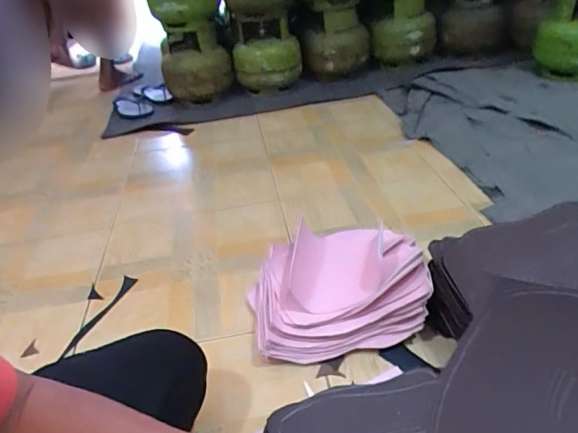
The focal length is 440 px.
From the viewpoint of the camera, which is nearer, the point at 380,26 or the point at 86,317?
the point at 86,317

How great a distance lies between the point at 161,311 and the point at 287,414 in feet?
1.05

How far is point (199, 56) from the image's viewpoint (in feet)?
5.30

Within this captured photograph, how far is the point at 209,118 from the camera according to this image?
154.0 centimetres

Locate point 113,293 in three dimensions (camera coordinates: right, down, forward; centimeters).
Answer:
(-33.3, 14.6, 84.4)

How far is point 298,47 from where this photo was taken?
1.48 metres

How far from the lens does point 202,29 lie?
5.003 feet

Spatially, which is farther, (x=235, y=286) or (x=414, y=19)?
(x=414, y=19)

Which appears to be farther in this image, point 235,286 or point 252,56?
point 252,56

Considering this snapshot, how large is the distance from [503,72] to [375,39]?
438 millimetres

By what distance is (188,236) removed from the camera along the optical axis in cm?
106.0

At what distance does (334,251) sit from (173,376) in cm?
34.3

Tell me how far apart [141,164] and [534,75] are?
1.27 metres

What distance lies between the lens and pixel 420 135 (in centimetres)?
127.1

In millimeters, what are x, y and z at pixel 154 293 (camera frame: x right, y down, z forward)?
(-252, 144, 832)

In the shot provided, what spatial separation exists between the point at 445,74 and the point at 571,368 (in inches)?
57.12

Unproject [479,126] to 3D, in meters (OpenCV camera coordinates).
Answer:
(0.514, -0.243, 1.197)

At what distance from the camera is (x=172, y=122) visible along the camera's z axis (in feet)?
5.22

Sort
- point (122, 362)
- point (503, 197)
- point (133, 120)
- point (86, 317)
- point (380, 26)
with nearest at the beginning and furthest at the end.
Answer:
point (122, 362), point (86, 317), point (503, 197), point (380, 26), point (133, 120)

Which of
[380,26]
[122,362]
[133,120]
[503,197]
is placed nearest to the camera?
[122,362]

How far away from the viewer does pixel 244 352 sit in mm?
713

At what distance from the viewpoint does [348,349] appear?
67.5cm

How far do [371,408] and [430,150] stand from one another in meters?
0.79
